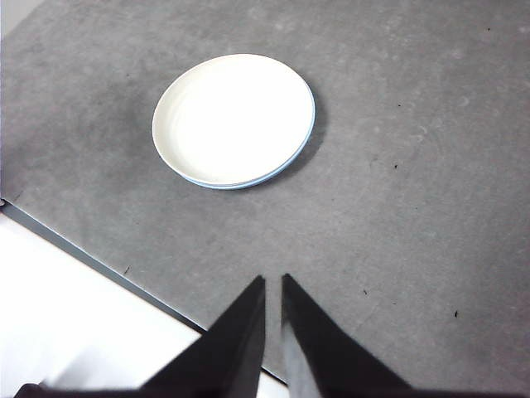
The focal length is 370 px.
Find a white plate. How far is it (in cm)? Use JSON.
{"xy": [233, 120], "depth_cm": 49.1}
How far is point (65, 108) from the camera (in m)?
0.584
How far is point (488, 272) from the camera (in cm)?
35.4
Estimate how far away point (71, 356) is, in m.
0.399
